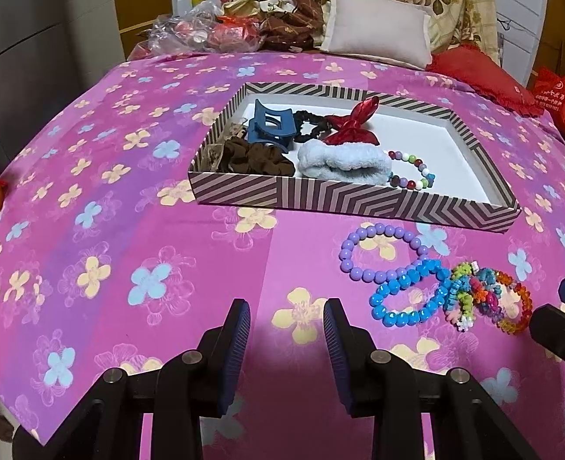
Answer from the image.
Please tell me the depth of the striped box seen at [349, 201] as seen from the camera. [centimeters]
22.0 cm.
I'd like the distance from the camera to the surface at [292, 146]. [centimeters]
30.2 cm.
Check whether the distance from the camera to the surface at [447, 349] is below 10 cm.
Nope.
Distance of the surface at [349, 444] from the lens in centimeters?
11.9 cm.
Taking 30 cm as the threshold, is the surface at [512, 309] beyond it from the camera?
Nope.
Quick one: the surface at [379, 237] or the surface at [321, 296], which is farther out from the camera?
The surface at [379, 237].
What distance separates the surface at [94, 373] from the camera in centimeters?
14.0 cm.
